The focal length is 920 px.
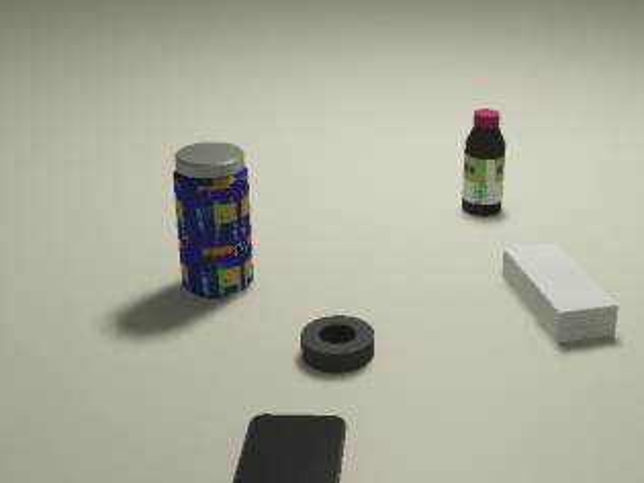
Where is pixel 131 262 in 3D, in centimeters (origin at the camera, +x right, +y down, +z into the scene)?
(-19.3, 2.1, 97.2)

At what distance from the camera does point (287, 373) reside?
781 mm

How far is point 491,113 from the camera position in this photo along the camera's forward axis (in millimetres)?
1029

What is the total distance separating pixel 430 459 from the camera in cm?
67.4

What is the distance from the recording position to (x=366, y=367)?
30.91 inches

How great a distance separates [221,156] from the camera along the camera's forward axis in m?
0.856

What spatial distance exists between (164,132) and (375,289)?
1.826 ft

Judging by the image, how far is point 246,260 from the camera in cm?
89.6

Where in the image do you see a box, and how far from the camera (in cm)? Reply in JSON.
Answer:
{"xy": [559, 293], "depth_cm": 82.6}

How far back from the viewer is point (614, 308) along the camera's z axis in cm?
80.6

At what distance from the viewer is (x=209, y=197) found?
2.783 feet

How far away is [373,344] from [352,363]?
1.06 inches

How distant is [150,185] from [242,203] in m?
0.327

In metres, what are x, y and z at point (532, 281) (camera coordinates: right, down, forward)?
(0.197, 0.038, 0.850)

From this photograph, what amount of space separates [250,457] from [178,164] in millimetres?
297

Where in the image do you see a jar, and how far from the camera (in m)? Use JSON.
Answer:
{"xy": [213, 220], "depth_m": 0.858}
